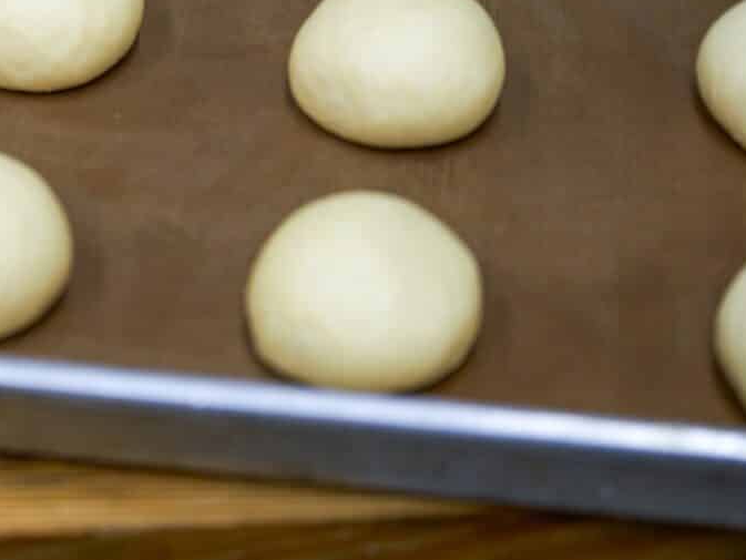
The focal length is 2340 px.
depth to the dough ball near x=364, y=295 - 63.6 cm
object width the dough ball near x=364, y=295 - 6.4 cm
